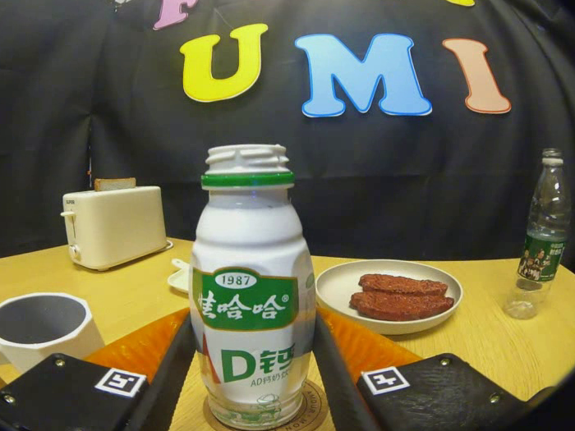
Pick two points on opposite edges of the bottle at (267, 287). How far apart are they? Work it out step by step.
Real size: about 4.9 cm
Edge pixels: (190, 287), (314, 287)
Apparent size = 314 - 190 = 124 px
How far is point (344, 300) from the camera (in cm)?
30.8
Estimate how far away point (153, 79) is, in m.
0.916
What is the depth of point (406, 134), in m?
0.585
